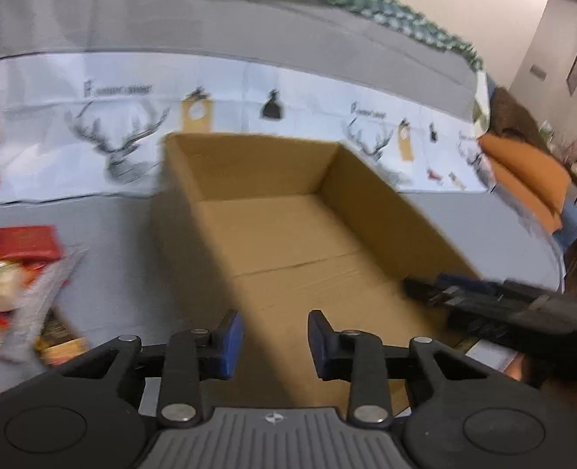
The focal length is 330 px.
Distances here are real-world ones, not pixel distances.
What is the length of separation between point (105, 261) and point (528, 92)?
11.133 feet

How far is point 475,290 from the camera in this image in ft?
0.877

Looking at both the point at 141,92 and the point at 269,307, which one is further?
the point at 141,92

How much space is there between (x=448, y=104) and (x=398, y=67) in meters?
0.346

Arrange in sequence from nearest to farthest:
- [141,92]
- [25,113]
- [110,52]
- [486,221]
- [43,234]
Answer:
[43,234] < [25,113] < [110,52] < [141,92] < [486,221]

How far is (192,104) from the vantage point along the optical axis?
22.34 inches

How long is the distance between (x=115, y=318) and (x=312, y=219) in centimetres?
31.3

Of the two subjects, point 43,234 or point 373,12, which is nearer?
point 43,234

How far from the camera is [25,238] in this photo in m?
0.273

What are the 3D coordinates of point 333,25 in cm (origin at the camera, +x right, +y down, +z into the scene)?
(10.9, -48.9, 65.0)

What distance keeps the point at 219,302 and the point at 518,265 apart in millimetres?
832

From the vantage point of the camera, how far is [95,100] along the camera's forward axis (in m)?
0.455

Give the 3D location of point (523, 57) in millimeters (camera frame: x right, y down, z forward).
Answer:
(1532, -1141, 1468)

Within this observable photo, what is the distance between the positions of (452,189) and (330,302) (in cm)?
77.8

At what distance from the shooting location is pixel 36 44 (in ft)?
1.097

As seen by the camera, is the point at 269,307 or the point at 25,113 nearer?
the point at 269,307

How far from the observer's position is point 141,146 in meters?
0.525

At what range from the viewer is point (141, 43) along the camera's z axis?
45.9 centimetres

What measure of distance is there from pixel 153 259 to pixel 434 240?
0.350 metres

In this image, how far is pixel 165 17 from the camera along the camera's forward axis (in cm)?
45.6

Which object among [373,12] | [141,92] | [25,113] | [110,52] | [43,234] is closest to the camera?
[43,234]

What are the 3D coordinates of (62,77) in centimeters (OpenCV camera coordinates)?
(-36.6, -26.0, 39.4)

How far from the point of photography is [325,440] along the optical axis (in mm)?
52
